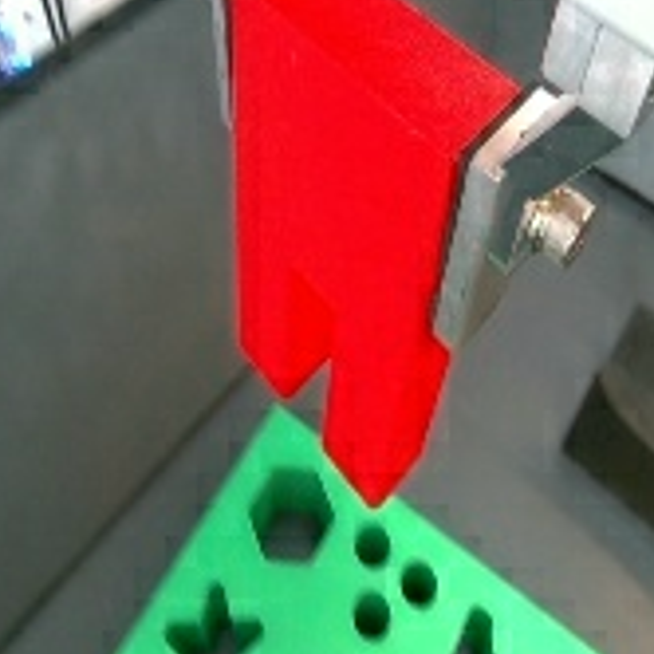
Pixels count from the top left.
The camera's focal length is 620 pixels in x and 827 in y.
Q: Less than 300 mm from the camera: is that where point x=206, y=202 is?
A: No.
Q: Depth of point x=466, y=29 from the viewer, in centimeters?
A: The camera is 62.3 cm from point x=466, y=29.
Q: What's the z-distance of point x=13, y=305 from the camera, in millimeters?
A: That's 389 mm.
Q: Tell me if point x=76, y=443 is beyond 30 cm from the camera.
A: Yes.
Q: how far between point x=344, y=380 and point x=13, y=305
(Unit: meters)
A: My estimate is 0.302 m.
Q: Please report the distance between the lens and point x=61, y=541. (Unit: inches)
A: 16.1 in from the camera.
